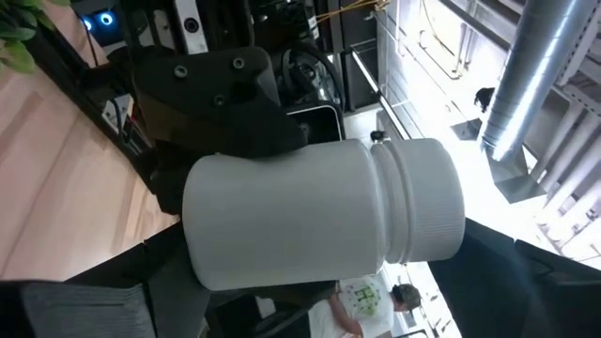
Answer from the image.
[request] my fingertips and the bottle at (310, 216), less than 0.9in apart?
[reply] No.
